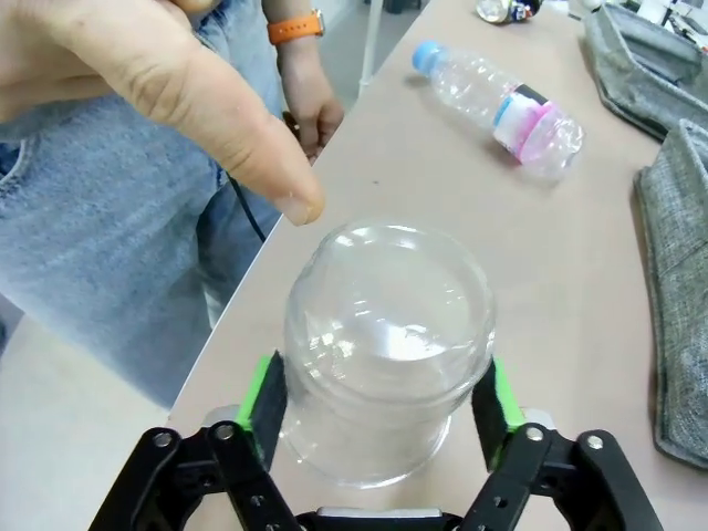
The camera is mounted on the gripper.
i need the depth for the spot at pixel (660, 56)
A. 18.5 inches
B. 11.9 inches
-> A
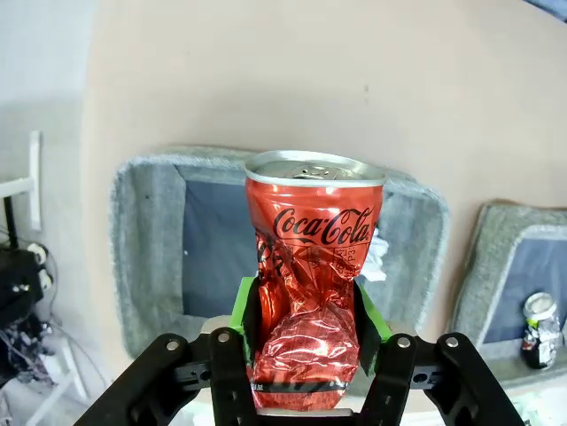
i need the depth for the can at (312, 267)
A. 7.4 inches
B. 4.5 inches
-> B
